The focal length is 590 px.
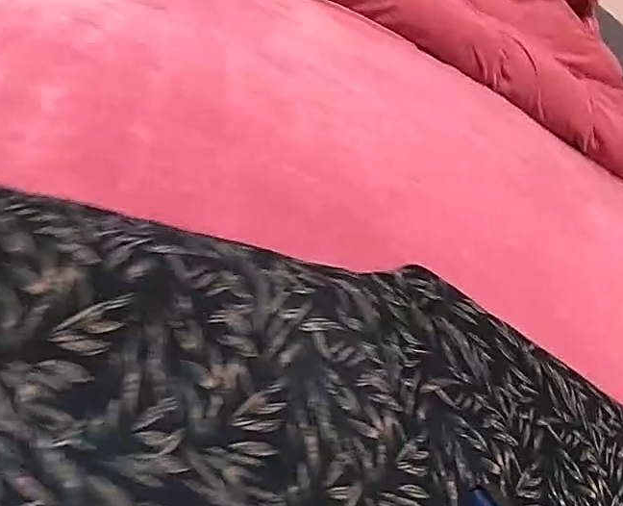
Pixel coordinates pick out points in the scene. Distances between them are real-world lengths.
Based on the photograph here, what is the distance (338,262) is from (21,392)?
18.1 cm

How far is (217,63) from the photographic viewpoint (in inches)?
16.81

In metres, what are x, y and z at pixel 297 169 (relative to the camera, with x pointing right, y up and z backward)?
(-0.007, 0.048, -0.344)

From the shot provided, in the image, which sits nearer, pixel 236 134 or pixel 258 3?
pixel 236 134

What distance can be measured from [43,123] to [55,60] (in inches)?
3.30

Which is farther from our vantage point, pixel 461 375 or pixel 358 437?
pixel 461 375

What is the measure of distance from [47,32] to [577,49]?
144.1 cm

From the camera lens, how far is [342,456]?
164 mm

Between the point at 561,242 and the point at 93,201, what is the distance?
42.9cm

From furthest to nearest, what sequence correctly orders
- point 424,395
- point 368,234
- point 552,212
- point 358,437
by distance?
1. point 552,212
2. point 368,234
3. point 424,395
4. point 358,437

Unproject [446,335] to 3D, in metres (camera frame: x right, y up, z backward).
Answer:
(0.057, -0.033, -0.244)

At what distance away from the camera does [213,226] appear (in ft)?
0.86

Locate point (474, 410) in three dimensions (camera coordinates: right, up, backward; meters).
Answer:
(0.064, -0.058, -0.217)

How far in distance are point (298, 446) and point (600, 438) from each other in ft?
0.60

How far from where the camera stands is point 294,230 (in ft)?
0.96

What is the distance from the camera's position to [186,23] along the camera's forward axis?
0.48m

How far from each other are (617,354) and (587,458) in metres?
0.19

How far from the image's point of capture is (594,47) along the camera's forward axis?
1.45 m

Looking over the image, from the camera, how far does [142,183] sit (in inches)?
10.32

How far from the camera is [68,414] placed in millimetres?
130

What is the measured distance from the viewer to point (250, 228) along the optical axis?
27.5 centimetres

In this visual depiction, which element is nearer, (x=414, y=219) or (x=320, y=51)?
(x=414, y=219)

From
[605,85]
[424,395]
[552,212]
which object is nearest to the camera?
[424,395]
